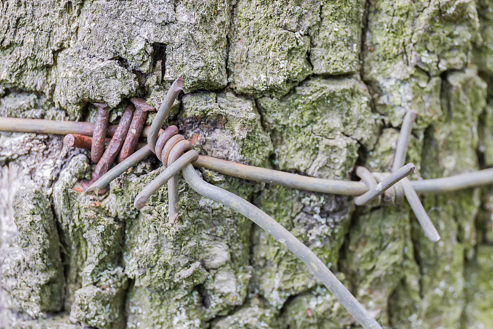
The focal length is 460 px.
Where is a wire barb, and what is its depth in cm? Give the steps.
Pixel: (385, 184)
Endpoints: (356, 204), (414, 165)
Size in the image = √((414 - 356)² + (204 - 165)²) = 70 px
Actual size ≈ 1.3 cm
Distance = focal length · actual size / size in the image = 460 · 1.3 / 70 = 8.5 cm
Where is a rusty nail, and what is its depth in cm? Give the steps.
Pixel: (114, 144)
Endpoints: (94, 181), (133, 106)
Size in the image = √((133 - 94)² + (181 - 106)²) = 85 px
Actual size ≈ 1.7 cm
Distance = focal length · actual size / size in the image = 460 · 1.7 / 85 = 9.2 cm
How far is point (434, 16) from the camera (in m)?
0.107
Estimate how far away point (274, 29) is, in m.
0.099
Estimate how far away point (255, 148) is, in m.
0.100
